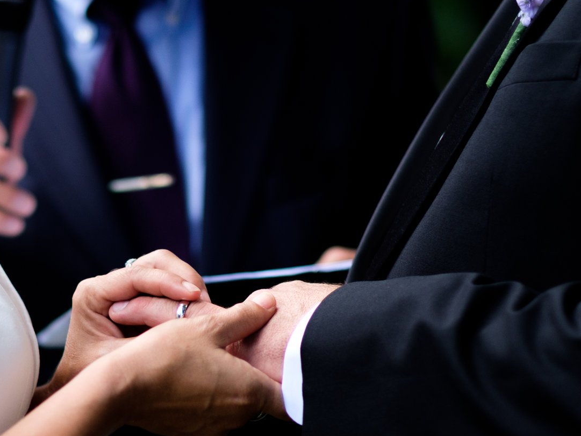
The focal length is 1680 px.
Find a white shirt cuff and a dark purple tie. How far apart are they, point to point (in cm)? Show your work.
White shirt cuff: at (294, 371), depth: about 119.5 cm
Dark purple tie: at (135, 130), depth: about 163.1 cm
Offset in the image plane: about 26.4 cm
Depth offset = 163.1 - 119.5 = 43.6 cm
Straight-line distance = sqrt(offset in the image plane^2 + depth offset^2) = sqrt(26.4^2 + 43.6^2) = 51.0 cm
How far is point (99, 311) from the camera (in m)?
1.310
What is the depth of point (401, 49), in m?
1.702
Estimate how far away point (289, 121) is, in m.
1.663
